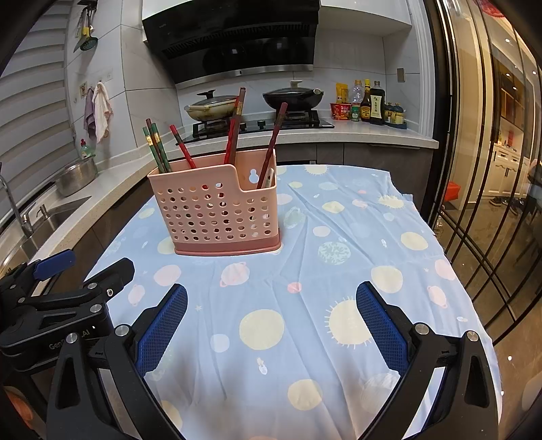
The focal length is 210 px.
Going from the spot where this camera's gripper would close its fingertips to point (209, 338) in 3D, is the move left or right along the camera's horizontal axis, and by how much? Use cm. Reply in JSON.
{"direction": "left", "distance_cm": 7.5}

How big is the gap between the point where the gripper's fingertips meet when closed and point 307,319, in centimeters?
12.8

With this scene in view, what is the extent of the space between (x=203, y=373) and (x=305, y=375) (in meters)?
0.108

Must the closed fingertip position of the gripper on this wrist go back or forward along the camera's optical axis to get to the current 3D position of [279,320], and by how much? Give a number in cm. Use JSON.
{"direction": "forward", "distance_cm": 10.2}

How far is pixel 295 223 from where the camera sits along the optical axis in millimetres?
384

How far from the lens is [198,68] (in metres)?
0.961

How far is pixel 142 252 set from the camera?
347 millimetres

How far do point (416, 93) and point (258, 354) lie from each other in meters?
1.319

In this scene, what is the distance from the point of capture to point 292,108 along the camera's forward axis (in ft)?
3.090

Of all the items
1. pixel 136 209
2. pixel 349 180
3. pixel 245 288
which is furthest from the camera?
pixel 136 209

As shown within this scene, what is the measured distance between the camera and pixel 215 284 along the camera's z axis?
0.282 metres

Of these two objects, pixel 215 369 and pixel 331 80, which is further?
pixel 331 80

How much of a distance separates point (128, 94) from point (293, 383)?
1.147m

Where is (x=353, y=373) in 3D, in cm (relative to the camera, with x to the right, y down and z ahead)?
(8.3, 14.9, 16.5)

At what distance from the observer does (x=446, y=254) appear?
85.5 centimetres

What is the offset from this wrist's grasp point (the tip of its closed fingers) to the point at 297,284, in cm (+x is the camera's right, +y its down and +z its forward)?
(3.3, 3.9, 14.4)

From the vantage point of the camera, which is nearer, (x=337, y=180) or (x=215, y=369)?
(x=215, y=369)

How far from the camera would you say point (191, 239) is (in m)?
0.319

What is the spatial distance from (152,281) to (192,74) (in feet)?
4.290

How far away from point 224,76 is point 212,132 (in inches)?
18.39

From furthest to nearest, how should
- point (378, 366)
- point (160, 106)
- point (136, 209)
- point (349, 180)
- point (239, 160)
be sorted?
point (160, 106) → point (136, 209) → point (349, 180) → point (239, 160) → point (378, 366)

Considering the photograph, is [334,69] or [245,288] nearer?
[245,288]

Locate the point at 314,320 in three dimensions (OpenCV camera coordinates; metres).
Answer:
(0.049, 0.109, 0.226)

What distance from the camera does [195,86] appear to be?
1.108 metres

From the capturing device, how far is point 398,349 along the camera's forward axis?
0.058m

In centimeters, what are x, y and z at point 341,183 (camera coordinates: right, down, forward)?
(17.6, -11.2, 50.5)

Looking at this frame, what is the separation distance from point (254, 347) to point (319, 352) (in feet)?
0.232
